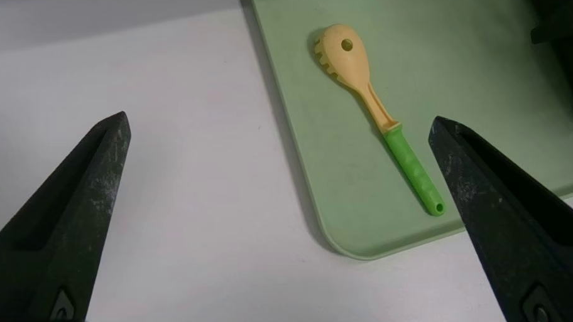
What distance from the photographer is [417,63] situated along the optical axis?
357mm

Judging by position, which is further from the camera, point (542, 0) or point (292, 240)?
point (542, 0)

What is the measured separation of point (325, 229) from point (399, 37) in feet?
0.596

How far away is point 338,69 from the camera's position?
1.063 ft

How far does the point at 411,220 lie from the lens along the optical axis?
12.89 inches

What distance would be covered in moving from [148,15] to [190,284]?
21.3 cm

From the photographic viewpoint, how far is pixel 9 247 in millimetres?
71

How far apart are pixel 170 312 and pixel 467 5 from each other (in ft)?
1.193

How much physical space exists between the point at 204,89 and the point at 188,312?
16.6 centimetres

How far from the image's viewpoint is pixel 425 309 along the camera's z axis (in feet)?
1.042

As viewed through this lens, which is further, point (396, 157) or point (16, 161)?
point (396, 157)

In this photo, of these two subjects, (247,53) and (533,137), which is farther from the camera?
(533,137)

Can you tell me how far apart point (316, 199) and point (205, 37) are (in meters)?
0.158

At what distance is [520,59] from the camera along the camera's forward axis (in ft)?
1.246

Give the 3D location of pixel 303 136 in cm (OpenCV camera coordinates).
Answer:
(1.3, -2.0, 32.2)

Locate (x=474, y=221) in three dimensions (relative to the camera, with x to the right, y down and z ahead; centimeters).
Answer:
(4.7, 1.5, 10.7)

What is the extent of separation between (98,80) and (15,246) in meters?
0.257

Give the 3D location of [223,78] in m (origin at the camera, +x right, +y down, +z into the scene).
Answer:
(-0.051, -0.066, 0.320)

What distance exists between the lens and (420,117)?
34.7 cm

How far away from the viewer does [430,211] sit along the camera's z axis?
0.327 metres

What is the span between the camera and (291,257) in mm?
304

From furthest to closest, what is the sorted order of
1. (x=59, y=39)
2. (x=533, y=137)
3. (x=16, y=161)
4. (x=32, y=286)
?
(x=533, y=137) > (x=59, y=39) > (x=16, y=161) > (x=32, y=286)

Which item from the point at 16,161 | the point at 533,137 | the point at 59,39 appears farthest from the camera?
the point at 533,137
